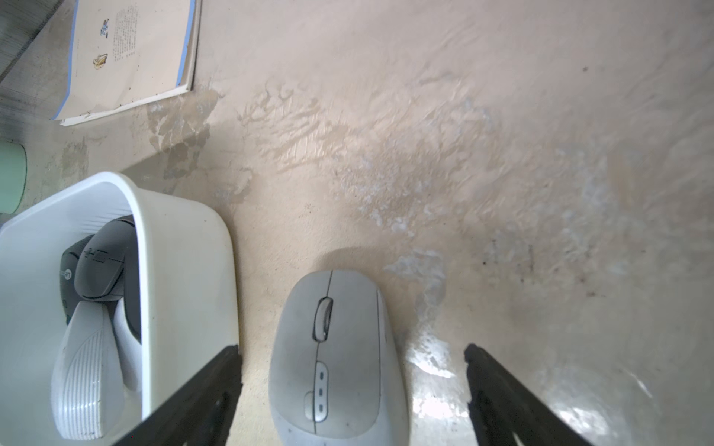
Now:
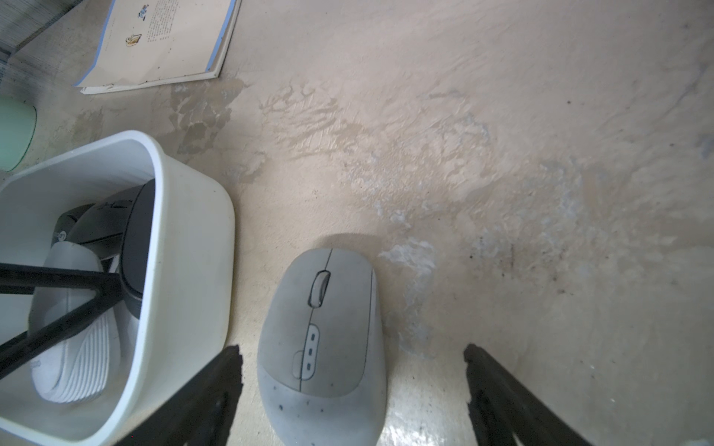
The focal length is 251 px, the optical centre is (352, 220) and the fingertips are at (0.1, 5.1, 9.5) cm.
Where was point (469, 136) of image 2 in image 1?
[470, 124]
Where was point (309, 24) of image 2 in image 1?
[276, 15]
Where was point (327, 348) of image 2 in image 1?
[338, 386]
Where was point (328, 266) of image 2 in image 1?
[329, 291]
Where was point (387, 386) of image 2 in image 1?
[407, 408]
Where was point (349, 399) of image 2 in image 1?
[367, 437]
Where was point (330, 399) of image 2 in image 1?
[348, 440]
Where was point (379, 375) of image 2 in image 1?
[397, 401]
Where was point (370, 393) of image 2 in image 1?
[389, 426]
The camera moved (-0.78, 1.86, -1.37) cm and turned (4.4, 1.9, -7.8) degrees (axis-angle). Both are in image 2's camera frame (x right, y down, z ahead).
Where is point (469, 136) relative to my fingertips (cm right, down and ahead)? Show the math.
In image 1: (470, 124)
Lens distortion: small
Without the rotation = (470, 124) rotated by (-4.4, -1.9, 7.8) degrees = (468, 162)
Parallax in y = 162 - 136 = 26 px
Pixels from centre = 162 - 220 = -58 px
Depth = (focal length × move down - pixels from centre × move ahead) / parallax = (251 × 1.86 - (-58) × (-1.37)) / 26 = (466.86 - 79.46) / 26 = 387.4 / 26 = 14.9 cm
Right of the camera ≈ 6.9 cm
Down from the camera ≈ -4.7 cm
From the fingertips = (right, down, depth) - fingertips = (6.9, -4.7, 14.9) - (0.1, 5.1, 9.5) = (6.8, -9.8, 5.4) cm
Between the fingers? no
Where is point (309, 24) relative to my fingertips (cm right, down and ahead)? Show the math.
In image 1: (276, 15)
Lens distortion: small, but non-square pixels can throw off triangulation
Depth by eye ≈ 21.3 cm
Right of the camera ≈ -3.7 cm
Down from the camera ≈ -15.5 cm
From the fingertips = (right, down, depth) - fingertips = (-3.7, -15.5, 21.3) - (0.1, 5.1, 9.5) = (-3.8, -20.6, 11.8) cm
Between the fingers? no
